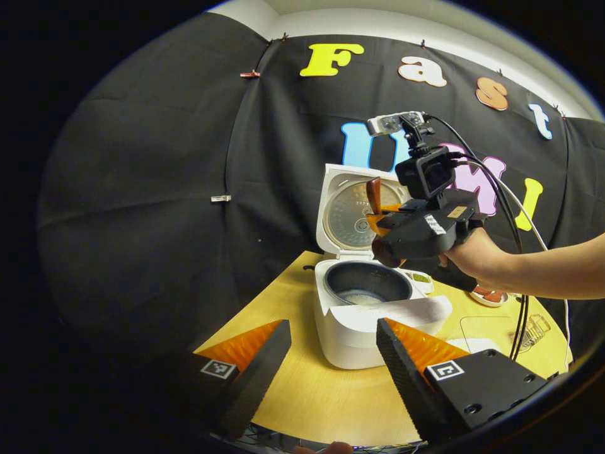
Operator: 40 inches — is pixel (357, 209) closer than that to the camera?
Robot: Yes.
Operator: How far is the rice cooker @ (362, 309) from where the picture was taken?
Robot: Around 10.8 inches.
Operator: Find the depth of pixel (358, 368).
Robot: Around 11.2 inches.
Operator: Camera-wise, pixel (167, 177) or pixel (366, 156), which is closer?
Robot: Pixel (167, 177).
